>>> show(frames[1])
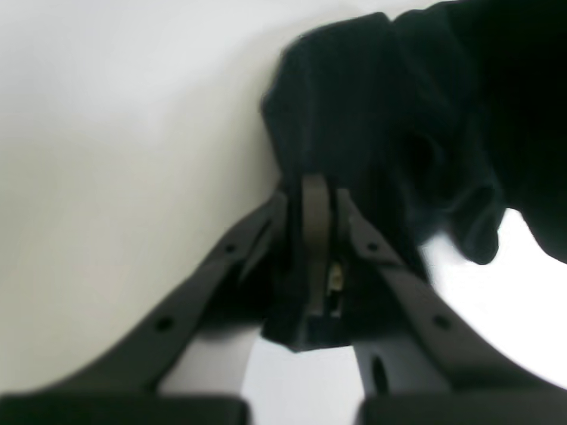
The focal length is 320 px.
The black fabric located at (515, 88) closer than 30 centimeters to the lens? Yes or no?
Yes
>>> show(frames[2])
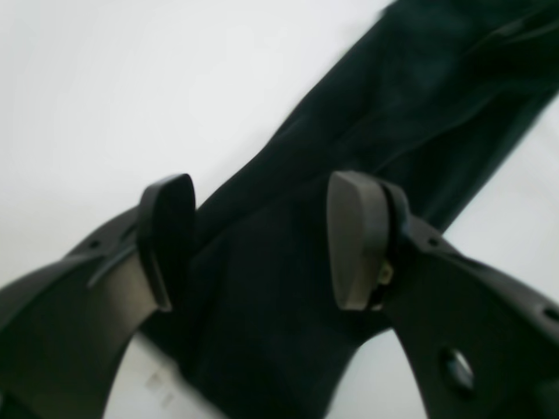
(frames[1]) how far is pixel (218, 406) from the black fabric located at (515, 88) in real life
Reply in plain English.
20.6 centimeters
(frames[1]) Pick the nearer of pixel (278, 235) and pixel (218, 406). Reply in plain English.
I'd say pixel (218, 406).
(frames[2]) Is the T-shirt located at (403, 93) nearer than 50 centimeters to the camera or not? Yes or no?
Yes
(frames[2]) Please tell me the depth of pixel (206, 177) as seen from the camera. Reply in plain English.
It's roughly 23.8 centimeters from the lens.
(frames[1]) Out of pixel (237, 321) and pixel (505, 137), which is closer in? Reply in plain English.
Pixel (237, 321) is closest.
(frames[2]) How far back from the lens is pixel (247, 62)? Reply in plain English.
25.0 centimeters, roughly.
